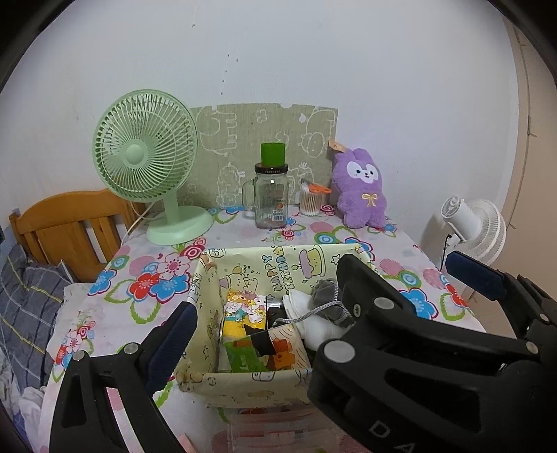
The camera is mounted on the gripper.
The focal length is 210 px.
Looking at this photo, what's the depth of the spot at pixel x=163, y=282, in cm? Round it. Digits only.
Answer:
33
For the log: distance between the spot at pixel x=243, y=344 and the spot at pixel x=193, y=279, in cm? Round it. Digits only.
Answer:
8
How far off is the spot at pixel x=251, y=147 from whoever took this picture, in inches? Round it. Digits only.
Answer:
20
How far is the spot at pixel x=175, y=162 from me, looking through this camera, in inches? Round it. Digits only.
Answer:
12
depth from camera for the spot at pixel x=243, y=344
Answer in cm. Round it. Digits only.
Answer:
18
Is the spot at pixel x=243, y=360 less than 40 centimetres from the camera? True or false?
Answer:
true
